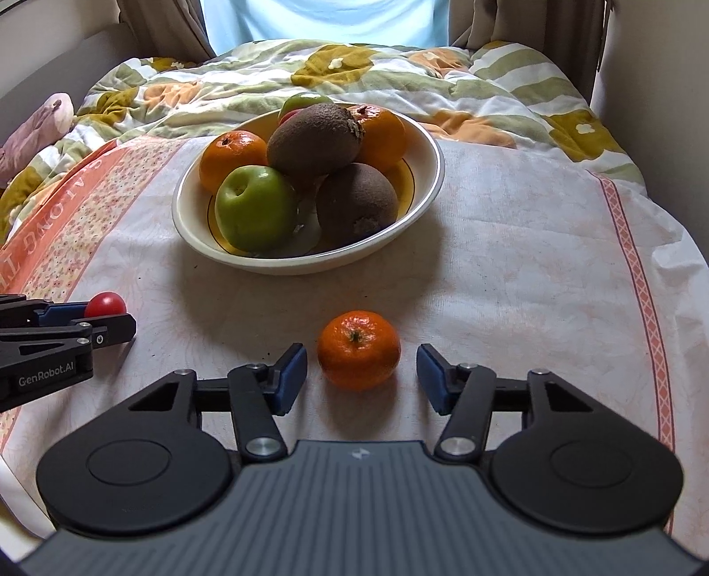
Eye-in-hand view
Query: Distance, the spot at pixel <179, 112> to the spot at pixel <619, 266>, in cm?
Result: About 103.1 centimeters apart.
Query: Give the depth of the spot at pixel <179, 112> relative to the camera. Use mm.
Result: 775 millimeters from the camera.
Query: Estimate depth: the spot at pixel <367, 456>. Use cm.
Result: Approximately 5.5 centimeters.
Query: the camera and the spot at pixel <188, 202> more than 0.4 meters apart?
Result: Nope
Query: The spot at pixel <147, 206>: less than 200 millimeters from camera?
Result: Nope
